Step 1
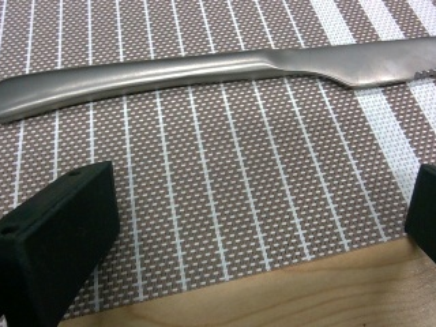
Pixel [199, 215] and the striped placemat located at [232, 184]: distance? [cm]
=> 1.6 cm
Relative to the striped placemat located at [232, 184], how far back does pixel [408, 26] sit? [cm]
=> 2.8 cm
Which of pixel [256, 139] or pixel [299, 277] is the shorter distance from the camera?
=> pixel [299, 277]
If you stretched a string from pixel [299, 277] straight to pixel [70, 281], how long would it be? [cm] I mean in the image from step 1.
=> 6.2 cm
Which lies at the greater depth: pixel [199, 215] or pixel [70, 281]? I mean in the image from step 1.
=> pixel [199, 215]
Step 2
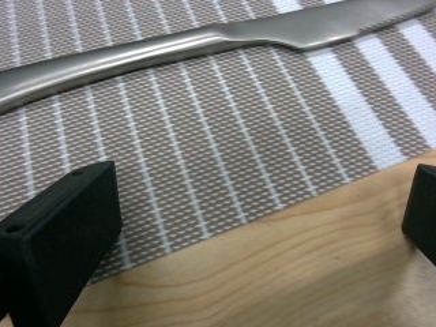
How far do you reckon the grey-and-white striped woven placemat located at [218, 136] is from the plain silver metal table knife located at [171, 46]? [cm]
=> 4.4 cm
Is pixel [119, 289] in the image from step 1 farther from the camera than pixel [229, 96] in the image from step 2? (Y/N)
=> N
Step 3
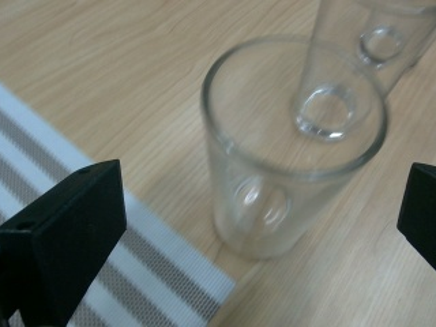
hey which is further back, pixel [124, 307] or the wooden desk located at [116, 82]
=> the wooden desk located at [116, 82]
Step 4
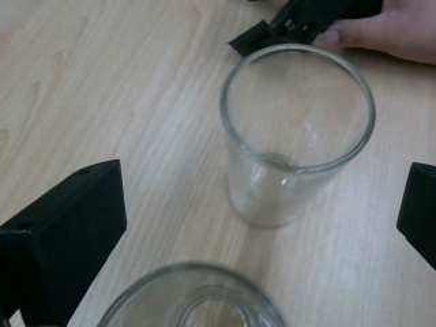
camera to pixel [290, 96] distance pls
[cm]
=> 16.6 cm
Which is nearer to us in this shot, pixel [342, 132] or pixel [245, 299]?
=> pixel [342, 132]
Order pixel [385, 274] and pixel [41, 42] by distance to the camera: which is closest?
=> pixel [385, 274]
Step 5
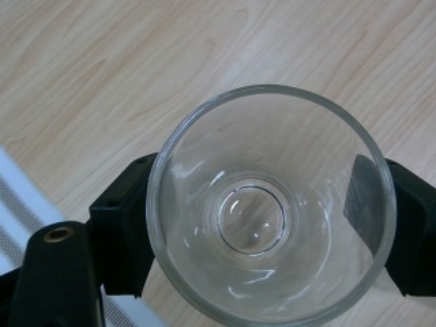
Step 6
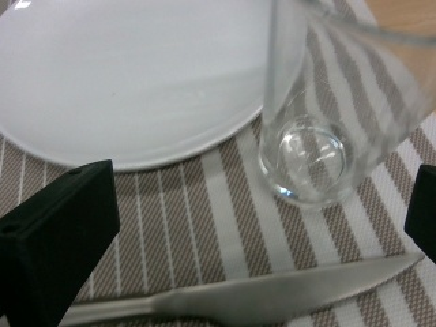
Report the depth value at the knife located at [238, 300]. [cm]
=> 13.4 cm
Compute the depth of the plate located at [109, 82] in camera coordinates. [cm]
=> 19.4 cm
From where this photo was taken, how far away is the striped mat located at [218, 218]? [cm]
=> 15.8 cm
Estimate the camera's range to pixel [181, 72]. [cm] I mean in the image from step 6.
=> 19.5 cm
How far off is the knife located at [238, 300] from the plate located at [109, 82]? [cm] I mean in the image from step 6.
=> 15.1 cm
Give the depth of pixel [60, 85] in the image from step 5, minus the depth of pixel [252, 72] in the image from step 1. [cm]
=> 14.2 cm
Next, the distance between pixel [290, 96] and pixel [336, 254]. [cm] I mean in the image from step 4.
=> 11.2 cm
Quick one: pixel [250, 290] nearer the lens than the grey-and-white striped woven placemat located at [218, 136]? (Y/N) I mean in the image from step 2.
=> Y
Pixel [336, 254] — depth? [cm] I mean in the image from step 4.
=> 19.7 cm
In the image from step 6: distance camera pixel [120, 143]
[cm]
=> 17.0 cm
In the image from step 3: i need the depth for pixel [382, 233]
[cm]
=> 18.5 cm
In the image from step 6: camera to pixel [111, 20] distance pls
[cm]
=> 22.0 cm
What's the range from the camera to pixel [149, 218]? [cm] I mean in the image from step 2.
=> 10.1 cm
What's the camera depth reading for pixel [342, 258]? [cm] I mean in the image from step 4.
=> 19.6 cm
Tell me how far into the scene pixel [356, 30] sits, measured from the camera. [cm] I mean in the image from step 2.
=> 12.4 cm
